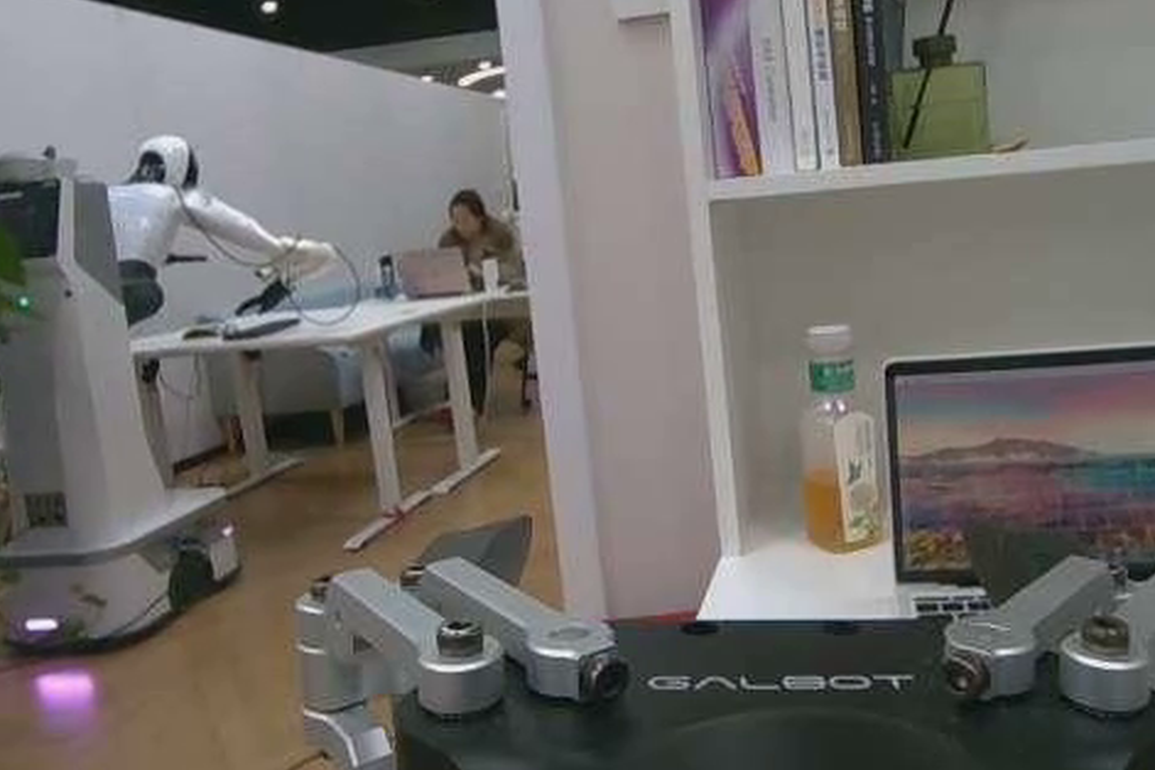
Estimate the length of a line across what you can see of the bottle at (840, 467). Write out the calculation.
Actual span ≈ 20.4 cm
Edges: (833, 326), (845, 551)
Apparent span = √((845 - 833)² + (551 - 326)²) = 225 px
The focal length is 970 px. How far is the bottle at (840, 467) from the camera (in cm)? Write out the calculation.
Distance from the camera = focal length × actual span / apparent span = 970 × 20.4 / 225 = 87.9 cm
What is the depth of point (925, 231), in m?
1.051
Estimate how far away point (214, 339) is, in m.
3.360
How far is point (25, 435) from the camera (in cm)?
257.2
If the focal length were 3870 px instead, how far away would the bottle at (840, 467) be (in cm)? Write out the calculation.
Distance from the camera = focal length × actual span / apparent span = 3870 × 20.4 / 225 = 350.9 cm
